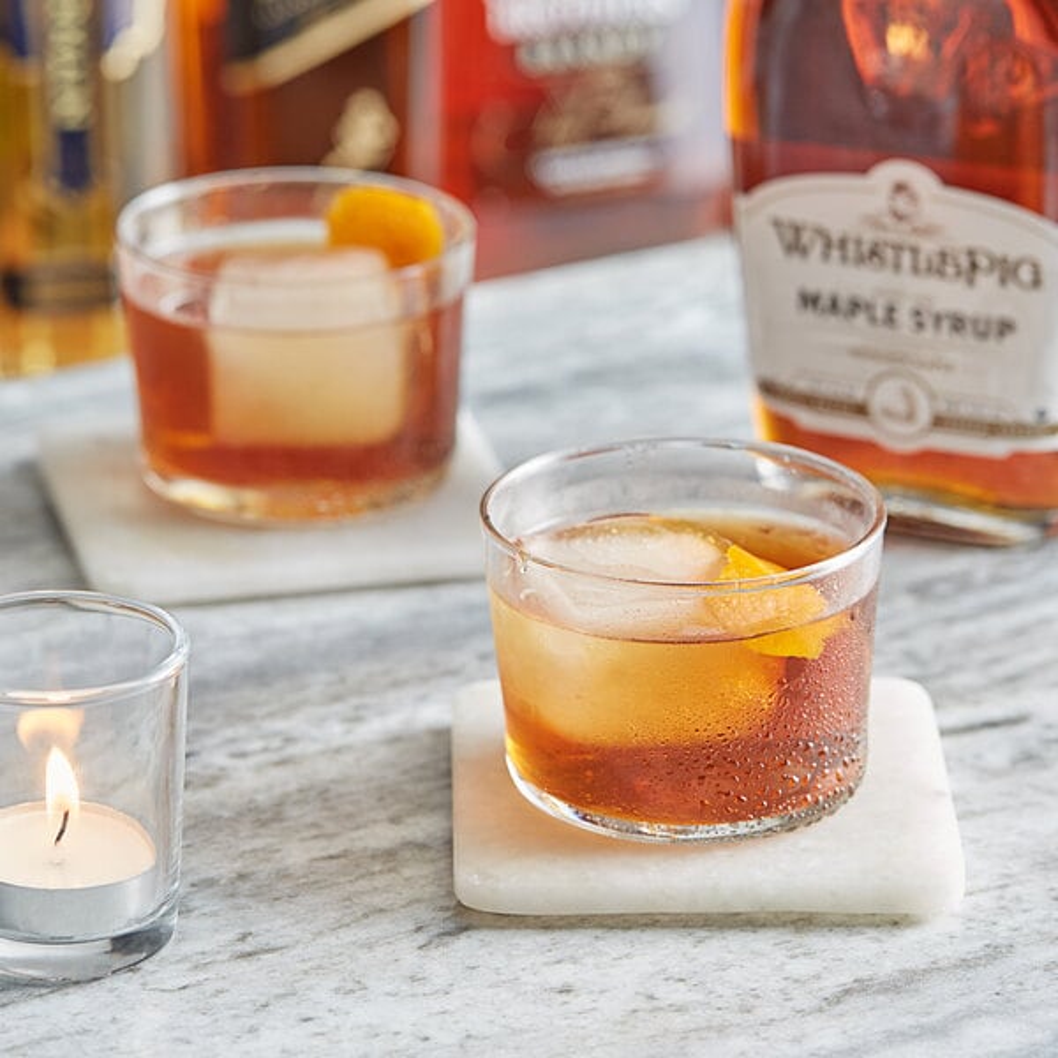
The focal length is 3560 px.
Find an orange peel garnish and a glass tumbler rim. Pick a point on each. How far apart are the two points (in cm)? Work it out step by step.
Orange peel garnish: pixel (773, 610), depth ≈ 71.0 cm
Glass tumbler rim: pixel (697, 443), depth ≈ 77.8 cm
Offset in the image plane ≈ 3.7 cm
Depth offset = 77.8 − 71.0 = 6.8 cm
Distance = √(offset in the image plane² + depth offset²) = √(3.7² + 6.8²) = 7.7 cm
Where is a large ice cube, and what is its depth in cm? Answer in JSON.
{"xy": [635, 573], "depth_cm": 73.1}
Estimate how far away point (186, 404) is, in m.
0.887
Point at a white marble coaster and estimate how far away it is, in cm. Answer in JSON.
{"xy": [730, 873], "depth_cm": 71.5}
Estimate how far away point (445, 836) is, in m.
0.750
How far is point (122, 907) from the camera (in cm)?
69.0
